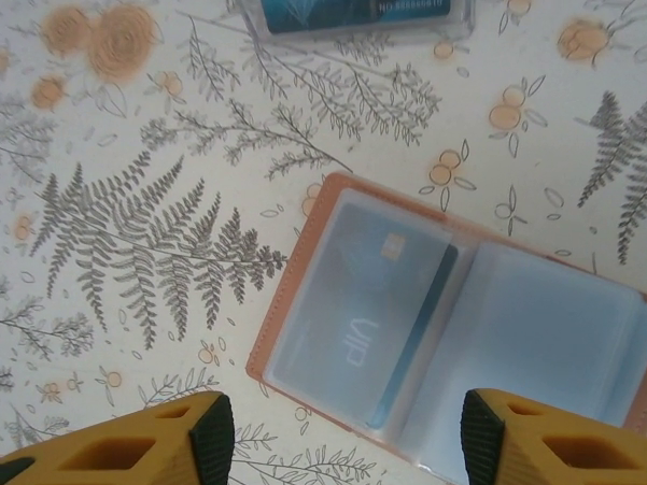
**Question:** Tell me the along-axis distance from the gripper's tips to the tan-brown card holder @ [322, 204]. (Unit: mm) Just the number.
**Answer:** 118

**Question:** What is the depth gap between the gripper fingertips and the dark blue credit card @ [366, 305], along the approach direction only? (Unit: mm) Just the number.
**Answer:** 88

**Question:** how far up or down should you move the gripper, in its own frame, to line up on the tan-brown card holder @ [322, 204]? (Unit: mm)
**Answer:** up by 7

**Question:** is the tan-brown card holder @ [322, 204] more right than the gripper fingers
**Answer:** no

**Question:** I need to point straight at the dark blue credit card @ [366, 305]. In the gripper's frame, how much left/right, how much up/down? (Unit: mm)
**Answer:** right by 9 / down by 29

